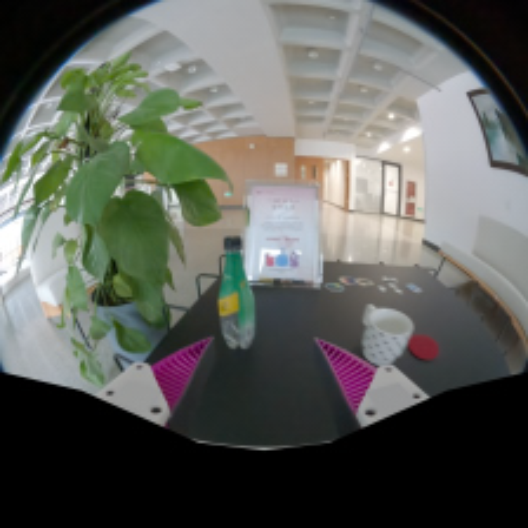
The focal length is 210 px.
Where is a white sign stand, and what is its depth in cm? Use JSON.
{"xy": [284, 232], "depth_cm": 62.7}
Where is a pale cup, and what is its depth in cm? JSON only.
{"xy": [387, 335], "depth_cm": 27.9}
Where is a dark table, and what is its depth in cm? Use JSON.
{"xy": [284, 390], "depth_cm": 27.7}
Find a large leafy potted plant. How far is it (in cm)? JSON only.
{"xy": [107, 201], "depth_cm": 23.1}
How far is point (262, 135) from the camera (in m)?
6.535
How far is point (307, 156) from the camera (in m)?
6.866
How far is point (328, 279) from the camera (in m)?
0.686
